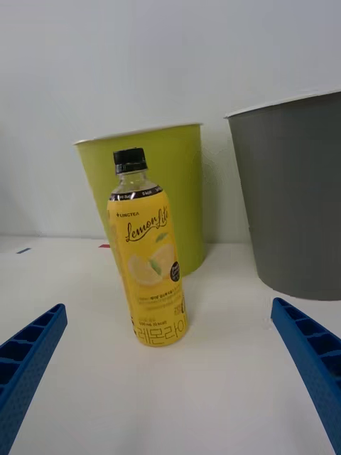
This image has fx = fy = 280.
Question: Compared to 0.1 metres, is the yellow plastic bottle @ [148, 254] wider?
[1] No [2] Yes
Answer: [1]

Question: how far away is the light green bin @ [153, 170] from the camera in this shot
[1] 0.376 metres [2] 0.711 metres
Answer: [1]

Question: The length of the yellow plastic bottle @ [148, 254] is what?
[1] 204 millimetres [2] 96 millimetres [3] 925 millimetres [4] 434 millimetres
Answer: [1]

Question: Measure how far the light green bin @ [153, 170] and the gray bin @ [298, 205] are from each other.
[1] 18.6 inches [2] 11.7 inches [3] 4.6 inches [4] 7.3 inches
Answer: [4]

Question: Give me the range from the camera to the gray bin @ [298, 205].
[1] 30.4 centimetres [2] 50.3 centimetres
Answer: [1]

